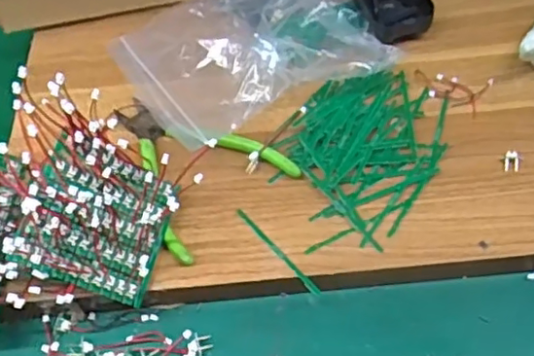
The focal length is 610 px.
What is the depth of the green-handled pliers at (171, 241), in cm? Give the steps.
Edges: (114, 111), (299, 176)
Physical size parallel to the image plane ≈ 14.1 cm
Size in pixels = √((299 − 114)² + (176 − 111)²) = 196 px
Distance = focal length × physical size ÷ size in pixels = 610 × 14.1 ÷ 196 = 43.9 cm
